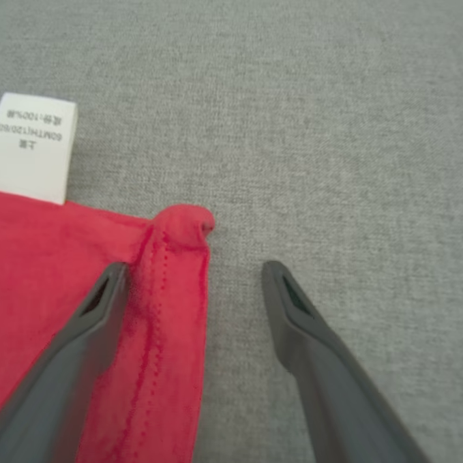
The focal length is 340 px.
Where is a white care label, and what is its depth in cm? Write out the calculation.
Location: (33, 147)
Opposite edges: (23, 195), (38, 96)
Apparent span = √((38 - 23)² + (195 - 96)²) = 100 px
Actual span ≈ 3.1 cm
Depth = focal length × actual span / apparent span = 340 × 3.1 / 100 = 10.5 cm
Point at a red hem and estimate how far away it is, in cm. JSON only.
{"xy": [168, 301], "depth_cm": 9.5}
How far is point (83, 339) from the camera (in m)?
0.076
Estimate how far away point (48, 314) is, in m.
0.096
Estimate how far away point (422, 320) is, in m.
0.095
